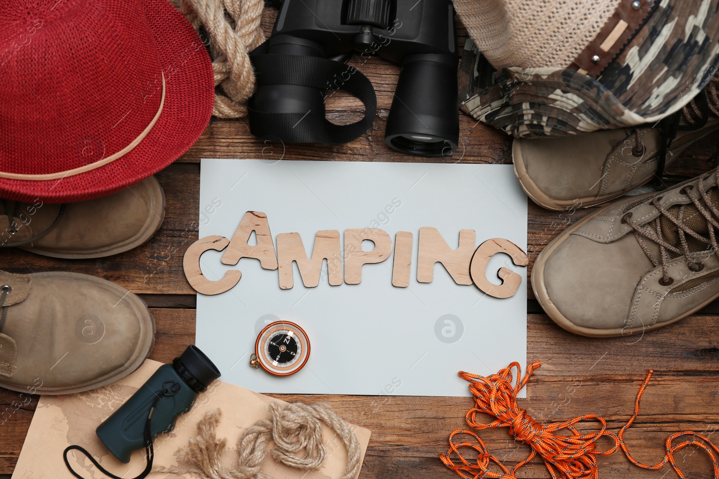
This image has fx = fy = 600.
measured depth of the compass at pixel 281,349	52.9 centimetres
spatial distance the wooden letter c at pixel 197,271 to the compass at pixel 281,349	10.3 centimetres
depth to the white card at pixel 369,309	54.1 centimetres
